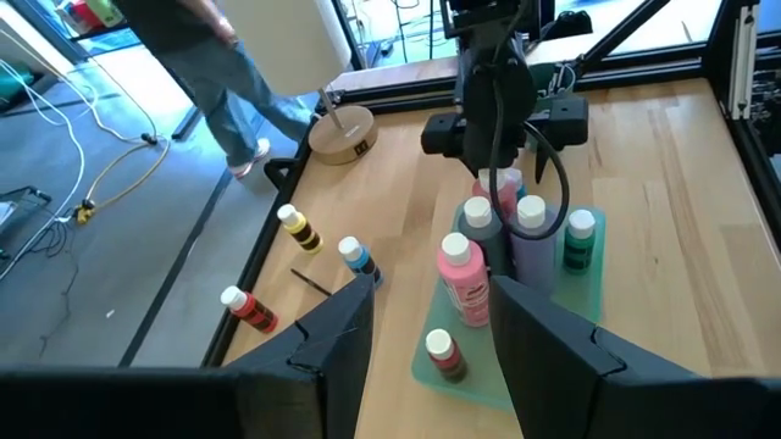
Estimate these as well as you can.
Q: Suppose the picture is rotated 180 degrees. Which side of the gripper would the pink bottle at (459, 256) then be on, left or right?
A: left
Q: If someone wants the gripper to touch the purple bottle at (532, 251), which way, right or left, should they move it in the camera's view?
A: right
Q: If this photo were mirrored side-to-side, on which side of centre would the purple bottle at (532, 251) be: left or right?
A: left
